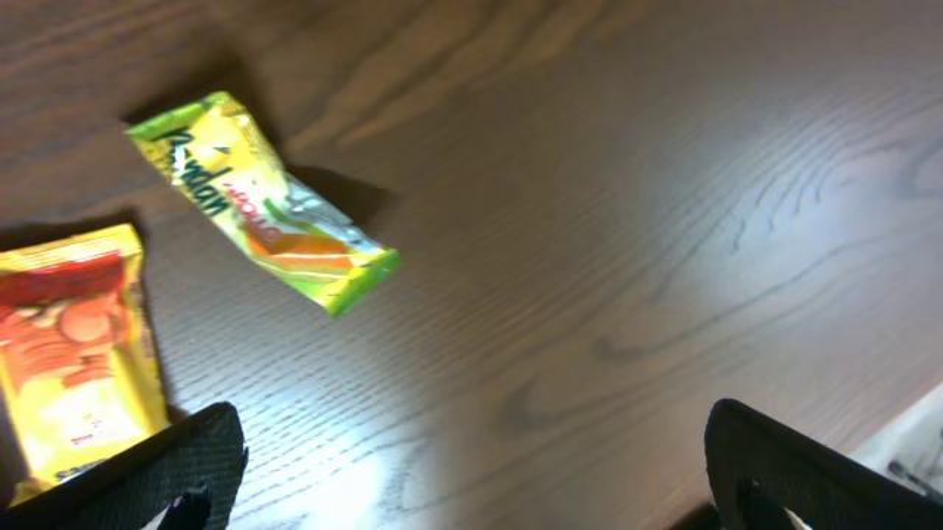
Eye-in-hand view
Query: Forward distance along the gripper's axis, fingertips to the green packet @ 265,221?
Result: 13.3 cm more.
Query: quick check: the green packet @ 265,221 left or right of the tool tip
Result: For the green packet @ 265,221, it's left.
